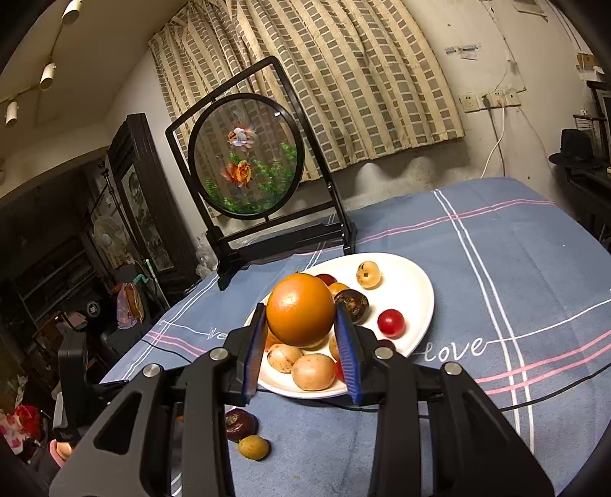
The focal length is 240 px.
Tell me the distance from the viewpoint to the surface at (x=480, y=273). 23.8 cm
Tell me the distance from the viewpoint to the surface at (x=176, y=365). 33.0 cm
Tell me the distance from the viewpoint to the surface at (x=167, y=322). 48.1 cm
